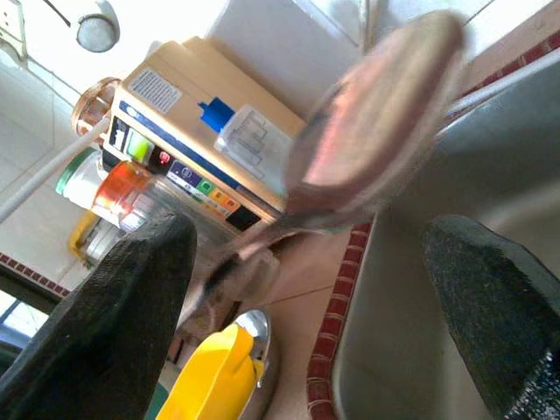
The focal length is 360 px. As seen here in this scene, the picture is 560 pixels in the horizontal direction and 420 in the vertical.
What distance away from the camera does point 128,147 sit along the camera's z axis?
46.1 cm

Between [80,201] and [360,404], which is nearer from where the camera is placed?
[360,404]

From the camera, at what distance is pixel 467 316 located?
0.080m

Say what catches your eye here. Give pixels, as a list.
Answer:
- blurred spoon (377,114)

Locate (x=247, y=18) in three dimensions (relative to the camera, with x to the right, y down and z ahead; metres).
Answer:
(-0.045, -0.250, 0.465)

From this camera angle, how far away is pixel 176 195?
46.3 centimetres

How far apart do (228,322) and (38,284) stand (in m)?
0.608

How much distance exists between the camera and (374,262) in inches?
14.15

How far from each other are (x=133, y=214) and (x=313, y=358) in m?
0.287

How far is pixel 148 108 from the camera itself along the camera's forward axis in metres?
0.387

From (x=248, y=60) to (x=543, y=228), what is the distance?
1.396 ft

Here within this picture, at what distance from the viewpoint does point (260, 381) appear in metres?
0.301

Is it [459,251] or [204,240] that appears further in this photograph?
[204,240]

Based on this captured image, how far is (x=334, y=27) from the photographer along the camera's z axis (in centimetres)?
42.6

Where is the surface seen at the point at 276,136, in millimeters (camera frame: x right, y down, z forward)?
(-5, -73, 372)

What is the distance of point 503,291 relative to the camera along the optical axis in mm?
67

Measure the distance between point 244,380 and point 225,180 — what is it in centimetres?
22.5

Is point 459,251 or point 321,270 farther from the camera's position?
point 321,270
